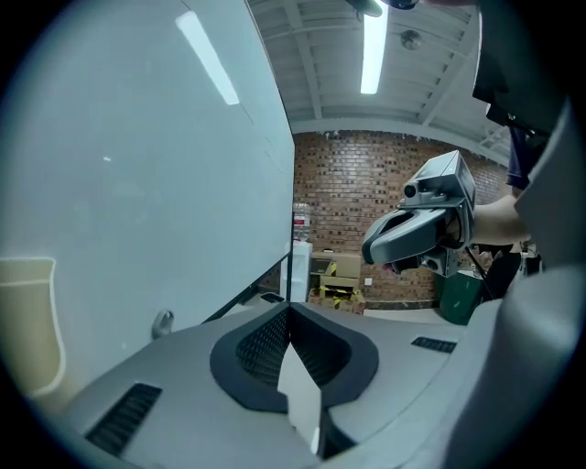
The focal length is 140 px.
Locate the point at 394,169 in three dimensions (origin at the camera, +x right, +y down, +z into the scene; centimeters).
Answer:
(135.1, -80.0, 145.4)

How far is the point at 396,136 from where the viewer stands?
1411 millimetres

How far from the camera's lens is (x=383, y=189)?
1.508m

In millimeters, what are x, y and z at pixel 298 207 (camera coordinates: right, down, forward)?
(89, -267, 1508)

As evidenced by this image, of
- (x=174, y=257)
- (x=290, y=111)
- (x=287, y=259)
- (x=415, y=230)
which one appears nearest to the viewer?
(x=415, y=230)

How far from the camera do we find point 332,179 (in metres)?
1.681

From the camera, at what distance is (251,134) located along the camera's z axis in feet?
1.208

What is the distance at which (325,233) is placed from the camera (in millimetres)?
1718

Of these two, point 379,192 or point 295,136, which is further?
point 295,136

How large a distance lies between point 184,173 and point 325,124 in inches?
87.05

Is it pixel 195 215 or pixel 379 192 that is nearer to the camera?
pixel 195 215

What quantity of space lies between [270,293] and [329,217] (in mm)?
1179

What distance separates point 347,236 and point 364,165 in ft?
3.160

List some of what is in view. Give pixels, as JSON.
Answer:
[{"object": "metal hook", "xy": [164, 321]}, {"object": "green bin", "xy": [459, 295]}]

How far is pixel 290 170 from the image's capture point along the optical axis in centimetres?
95.7

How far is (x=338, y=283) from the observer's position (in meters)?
1.298

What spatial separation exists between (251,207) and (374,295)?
190.4 cm

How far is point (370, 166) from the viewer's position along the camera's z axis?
5.060ft
